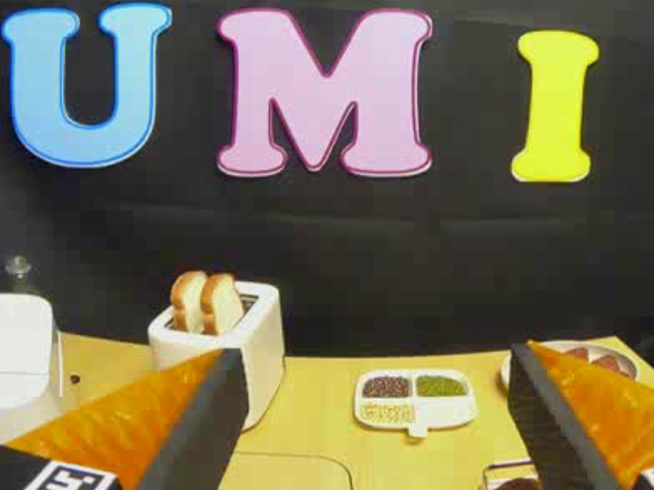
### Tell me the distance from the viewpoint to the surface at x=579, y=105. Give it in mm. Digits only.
899

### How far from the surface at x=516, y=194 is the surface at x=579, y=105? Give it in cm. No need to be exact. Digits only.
23

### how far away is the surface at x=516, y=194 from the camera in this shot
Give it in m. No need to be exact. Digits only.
0.93

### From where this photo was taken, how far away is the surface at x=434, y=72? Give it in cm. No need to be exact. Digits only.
87

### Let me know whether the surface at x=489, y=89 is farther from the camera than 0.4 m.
Yep

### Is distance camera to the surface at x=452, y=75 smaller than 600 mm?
Nope

